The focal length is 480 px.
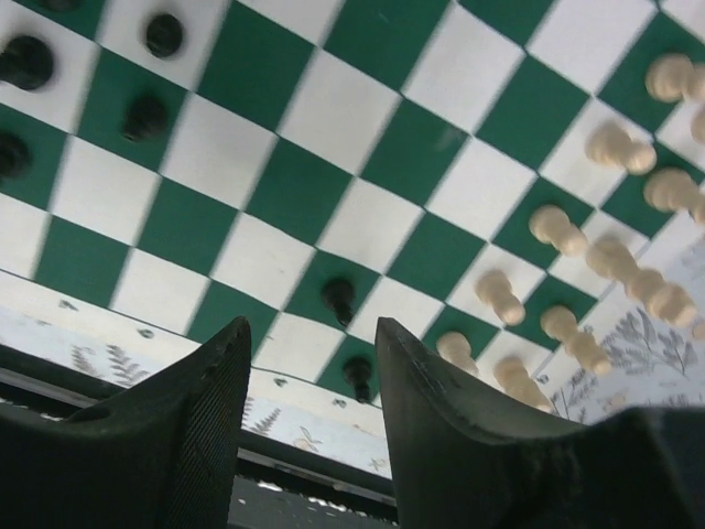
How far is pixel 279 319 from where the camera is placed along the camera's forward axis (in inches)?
9.20

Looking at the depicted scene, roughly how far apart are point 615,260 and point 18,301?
280 mm

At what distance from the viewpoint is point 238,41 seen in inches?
6.97

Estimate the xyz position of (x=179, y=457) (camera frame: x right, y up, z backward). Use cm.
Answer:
(-2.7, -3.0, -7.0)

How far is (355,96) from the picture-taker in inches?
7.56

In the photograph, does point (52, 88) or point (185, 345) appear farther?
point (185, 345)

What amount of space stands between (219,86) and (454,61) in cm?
9.3

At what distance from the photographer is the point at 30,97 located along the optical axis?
17.5cm

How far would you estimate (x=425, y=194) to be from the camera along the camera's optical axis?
215 mm

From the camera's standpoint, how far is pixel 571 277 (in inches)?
9.70

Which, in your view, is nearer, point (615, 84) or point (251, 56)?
point (251, 56)

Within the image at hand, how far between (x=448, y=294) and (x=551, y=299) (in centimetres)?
5.5

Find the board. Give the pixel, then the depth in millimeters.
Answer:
[364,144], 201 millimeters

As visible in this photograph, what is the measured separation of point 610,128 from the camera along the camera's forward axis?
21.3 centimetres

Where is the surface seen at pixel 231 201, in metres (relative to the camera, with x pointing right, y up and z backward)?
(-0.053, 0.027, -0.204)

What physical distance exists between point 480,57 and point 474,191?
55 mm

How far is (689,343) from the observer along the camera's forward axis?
279 mm

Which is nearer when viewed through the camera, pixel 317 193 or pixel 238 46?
pixel 238 46
